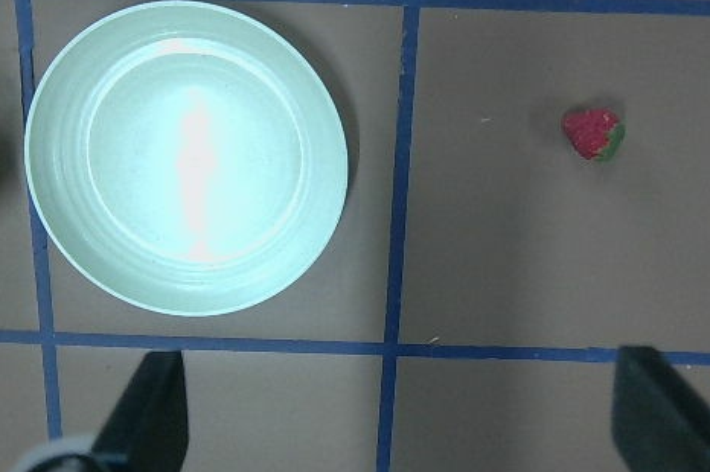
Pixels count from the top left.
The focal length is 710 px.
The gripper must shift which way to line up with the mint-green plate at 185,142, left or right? That's left.
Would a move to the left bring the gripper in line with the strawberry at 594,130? Nope.
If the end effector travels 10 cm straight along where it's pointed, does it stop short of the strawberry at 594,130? Yep.
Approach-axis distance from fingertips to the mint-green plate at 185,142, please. It's 29.7 cm.
